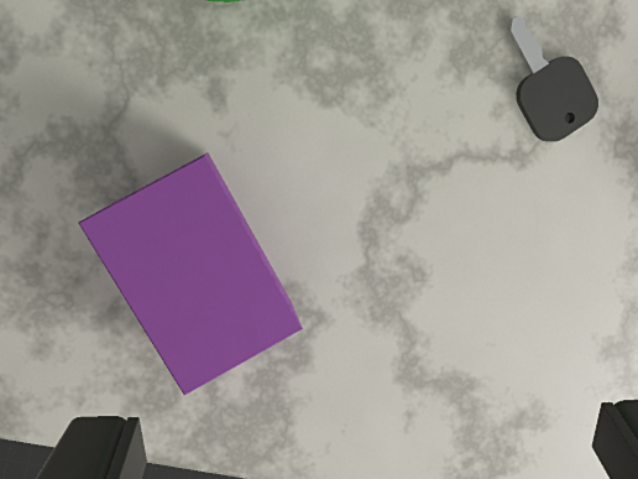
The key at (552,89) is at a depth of 0.225 m.
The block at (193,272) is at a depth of 0.184 m.
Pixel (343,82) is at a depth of 0.217 m.
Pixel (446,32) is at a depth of 0.220 m.
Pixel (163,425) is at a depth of 0.226 m.
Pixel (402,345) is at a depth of 0.235 m.
